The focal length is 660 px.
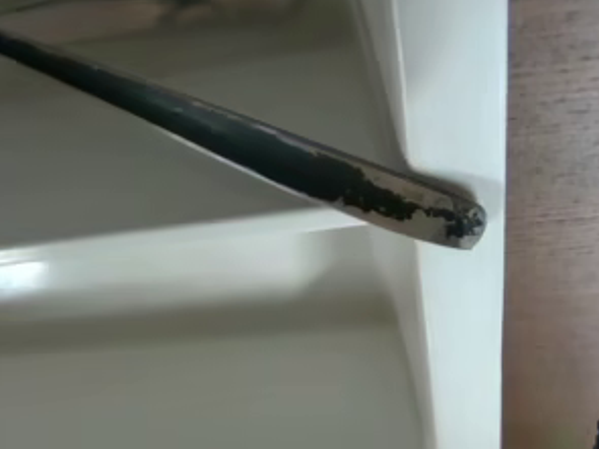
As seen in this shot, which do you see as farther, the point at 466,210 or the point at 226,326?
the point at 226,326

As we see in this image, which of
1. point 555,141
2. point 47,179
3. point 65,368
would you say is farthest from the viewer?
point 65,368

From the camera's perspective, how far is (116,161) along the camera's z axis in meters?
0.143

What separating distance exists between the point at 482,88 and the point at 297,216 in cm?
4.2

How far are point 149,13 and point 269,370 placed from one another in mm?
121

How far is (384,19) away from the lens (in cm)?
10.5

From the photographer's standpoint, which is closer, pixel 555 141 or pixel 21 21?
pixel 21 21

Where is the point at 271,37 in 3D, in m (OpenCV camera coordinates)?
(-0.007, -0.043, 0.148)

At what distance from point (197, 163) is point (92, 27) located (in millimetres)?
47

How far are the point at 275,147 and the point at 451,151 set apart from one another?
1.27 inches

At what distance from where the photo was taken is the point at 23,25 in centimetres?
15.3

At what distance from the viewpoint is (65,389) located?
0.230 m

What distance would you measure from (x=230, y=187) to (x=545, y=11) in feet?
0.275

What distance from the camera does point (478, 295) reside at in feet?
0.467

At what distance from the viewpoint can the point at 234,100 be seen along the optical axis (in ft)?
0.463

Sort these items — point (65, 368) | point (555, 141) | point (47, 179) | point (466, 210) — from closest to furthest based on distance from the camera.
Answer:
point (466, 210) → point (47, 179) → point (555, 141) → point (65, 368)

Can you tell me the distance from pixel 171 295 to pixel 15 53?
0.109 m

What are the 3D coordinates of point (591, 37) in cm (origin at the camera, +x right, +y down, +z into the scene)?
(6.9, -4.4, 15.6)

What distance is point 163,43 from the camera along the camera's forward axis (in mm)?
153

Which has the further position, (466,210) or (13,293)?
(13,293)

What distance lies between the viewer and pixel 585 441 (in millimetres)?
282

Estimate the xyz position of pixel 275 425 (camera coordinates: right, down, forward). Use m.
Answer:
(-0.008, 0.062, 0.208)

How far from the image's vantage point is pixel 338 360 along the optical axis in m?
0.215
